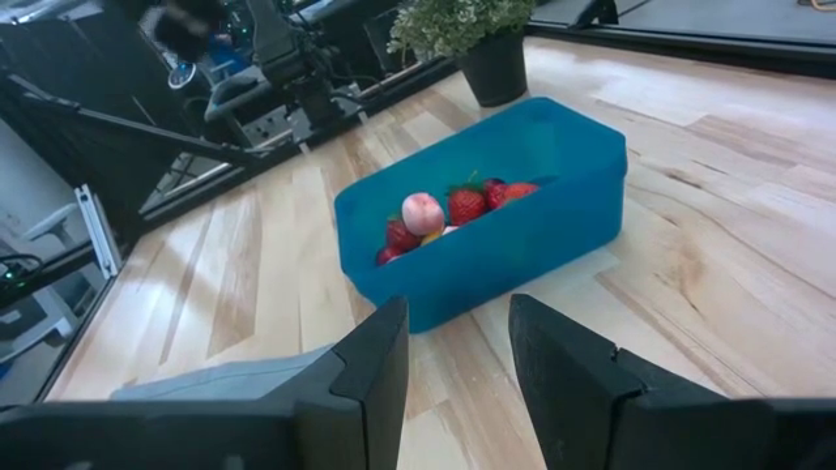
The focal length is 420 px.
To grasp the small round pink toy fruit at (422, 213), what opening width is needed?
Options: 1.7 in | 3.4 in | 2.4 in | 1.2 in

1.2 in

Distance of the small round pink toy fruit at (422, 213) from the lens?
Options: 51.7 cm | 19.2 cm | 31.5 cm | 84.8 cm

31.5 cm

